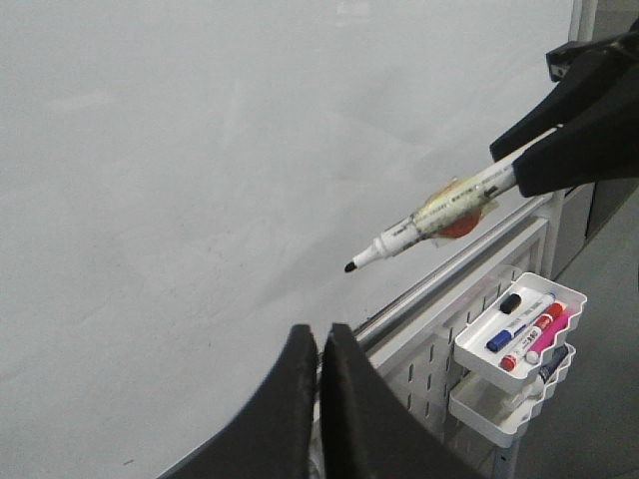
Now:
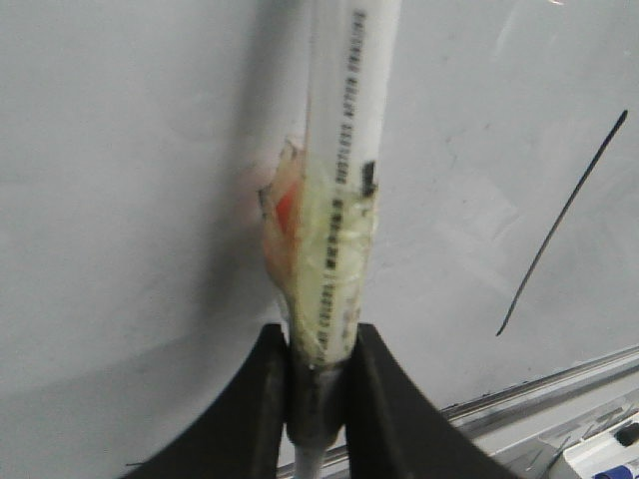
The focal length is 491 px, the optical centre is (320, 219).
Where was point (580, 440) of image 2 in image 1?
[466, 325]
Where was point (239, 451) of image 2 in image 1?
on the gripper
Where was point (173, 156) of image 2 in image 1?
[64, 341]
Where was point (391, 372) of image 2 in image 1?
on the gripper
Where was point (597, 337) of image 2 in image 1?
[409, 270]
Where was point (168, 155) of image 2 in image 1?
[62, 342]
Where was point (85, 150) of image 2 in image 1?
[27, 360]
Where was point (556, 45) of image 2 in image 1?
[239, 183]
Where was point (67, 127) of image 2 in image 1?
[16, 357]
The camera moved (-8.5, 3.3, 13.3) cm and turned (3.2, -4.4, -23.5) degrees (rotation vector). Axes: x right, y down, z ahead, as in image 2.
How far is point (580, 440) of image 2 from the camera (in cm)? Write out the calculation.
In image 1: (466, 325)
Lens distortion: small
Corrected for the turn = (466, 325) rotated by (-3.2, 4.4, 23.5) degrees = (447, 416)
Disparity in x = 447 - 580 = -133 px
Pixels from centre = 447 - 320 = 127 px
Depth = (focal length × move right - pixels from centre × move ahead) / disparity = (491 × (-8.5) - 127 × 13.3) / (-133) = (-4173.5 - 1689.1) / (-133) = -5862.6 / (-133) = 44.1 cm
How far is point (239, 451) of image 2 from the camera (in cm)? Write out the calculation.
In image 1: it moves with the camera, so can't triangulate
Estimated depth ≈ 6.6 cm
